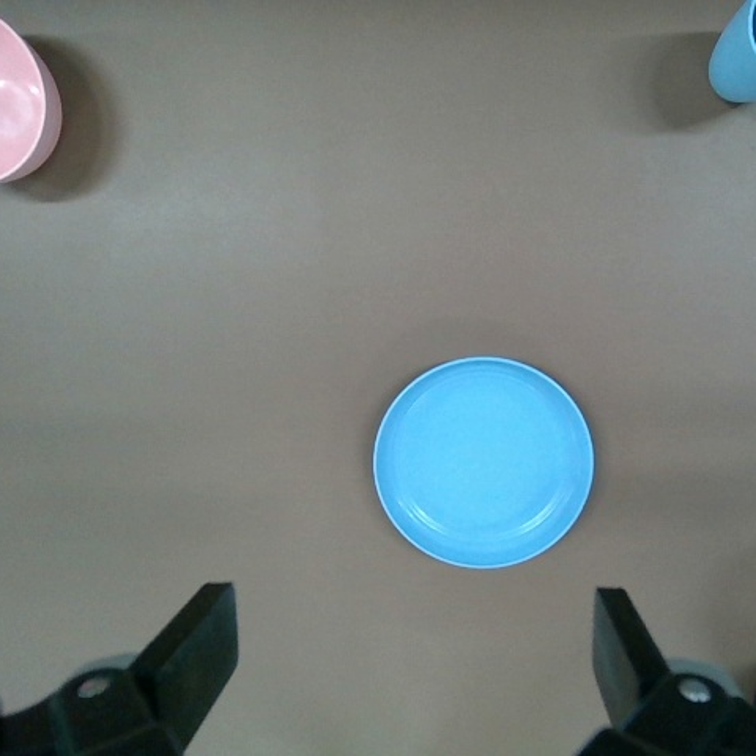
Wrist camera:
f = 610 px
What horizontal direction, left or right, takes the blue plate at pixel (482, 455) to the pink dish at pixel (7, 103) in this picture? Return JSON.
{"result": "left"}
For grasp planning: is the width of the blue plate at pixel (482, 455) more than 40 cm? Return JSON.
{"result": false}
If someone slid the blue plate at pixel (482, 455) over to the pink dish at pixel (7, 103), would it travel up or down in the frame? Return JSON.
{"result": "up"}
